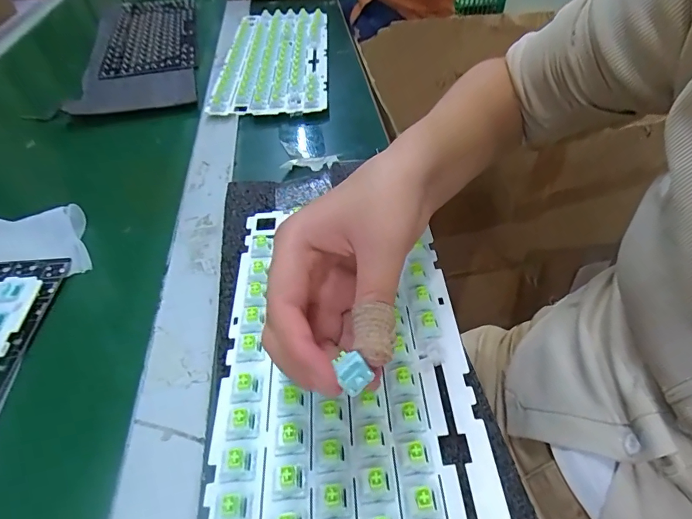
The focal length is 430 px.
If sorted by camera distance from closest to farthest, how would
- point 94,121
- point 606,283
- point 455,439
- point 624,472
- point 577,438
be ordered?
point 455,439
point 624,472
point 577,438
point 606,283
point 94,121

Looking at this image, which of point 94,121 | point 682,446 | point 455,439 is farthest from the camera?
point 94,121

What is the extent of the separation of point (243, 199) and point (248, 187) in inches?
0.65

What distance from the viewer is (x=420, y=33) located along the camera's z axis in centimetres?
108.7

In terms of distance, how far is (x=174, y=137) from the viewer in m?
0.54

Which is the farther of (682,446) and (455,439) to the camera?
(682,446)

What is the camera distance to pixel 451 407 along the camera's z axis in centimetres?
20.9

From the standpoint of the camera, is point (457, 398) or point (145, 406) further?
point (145, 406)

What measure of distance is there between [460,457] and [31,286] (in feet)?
0.96

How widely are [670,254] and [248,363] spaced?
0.22 metres

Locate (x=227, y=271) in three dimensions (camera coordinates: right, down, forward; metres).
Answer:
(-0.079, 0.008, 0.293)

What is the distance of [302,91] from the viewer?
49.8 cm

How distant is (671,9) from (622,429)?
24.0cm

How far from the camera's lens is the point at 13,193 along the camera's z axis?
62.8cm

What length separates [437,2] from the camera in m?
1.28

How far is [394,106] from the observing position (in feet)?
3.63

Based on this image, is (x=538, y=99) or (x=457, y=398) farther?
(x=538, y=99)

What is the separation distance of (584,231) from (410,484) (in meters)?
0.77

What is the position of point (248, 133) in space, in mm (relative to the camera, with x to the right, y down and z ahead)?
(-99, -128, 448)

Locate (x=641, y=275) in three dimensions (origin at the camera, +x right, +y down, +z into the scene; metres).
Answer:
(0.170, 0.009, 0.238)

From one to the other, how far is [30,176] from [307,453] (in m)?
0.64

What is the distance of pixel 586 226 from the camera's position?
79.3 cm

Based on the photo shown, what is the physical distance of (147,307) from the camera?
0.76 meters
